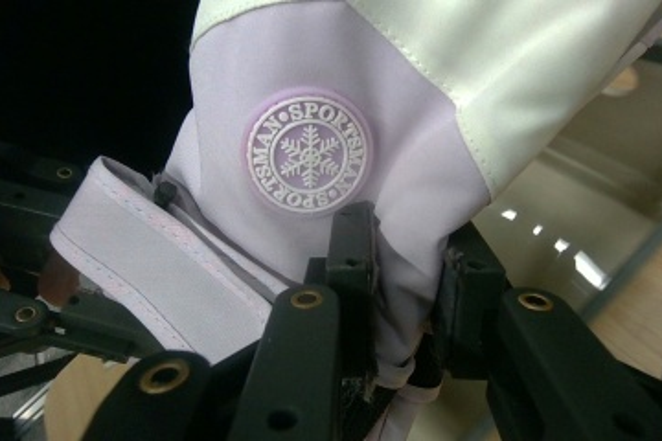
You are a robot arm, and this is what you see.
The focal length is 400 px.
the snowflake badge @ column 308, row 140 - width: 2.6 cm
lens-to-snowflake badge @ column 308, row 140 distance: 8.4 cm
